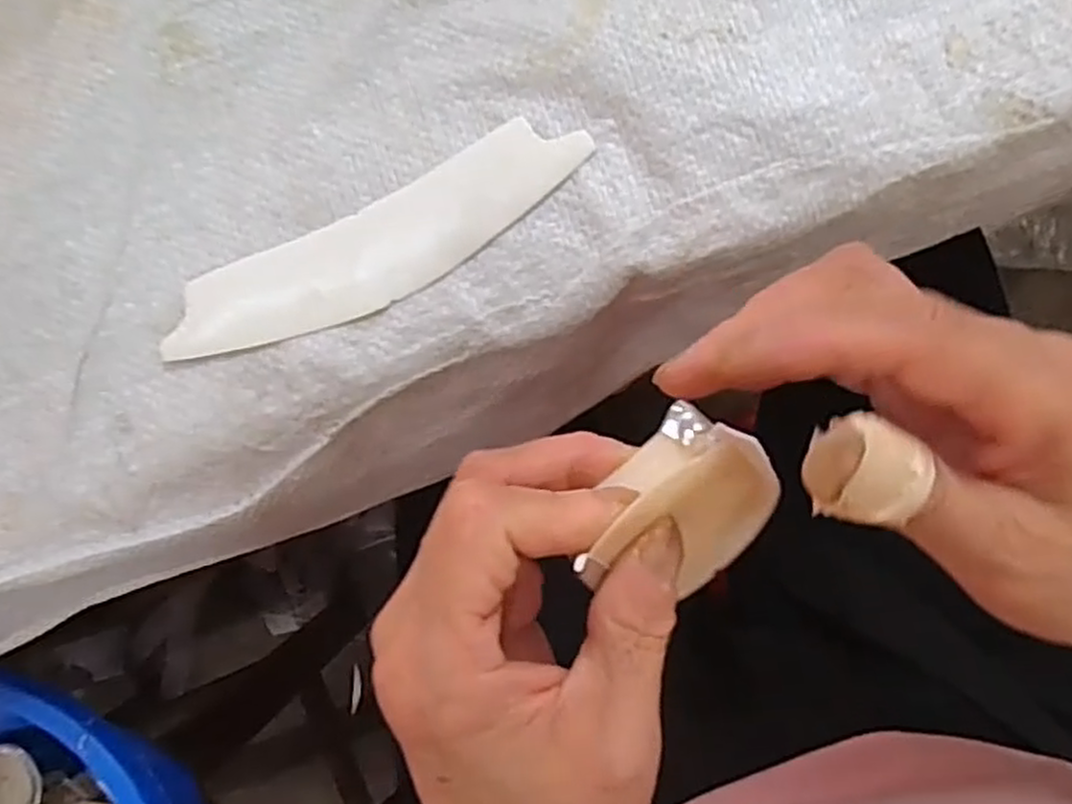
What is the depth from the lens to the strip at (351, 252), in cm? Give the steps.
Edges: (160, 358), (593, 141)
Physical span across the line of sight ≈ 16.3 cm
Apparent span = √((593 - 160)² + (358 - 141)²) = 484 px
Focal length ≈ 760 px
Distance = focal length × physical span / apparent span = 760 × 16.3 / 484 = 25.6 cm
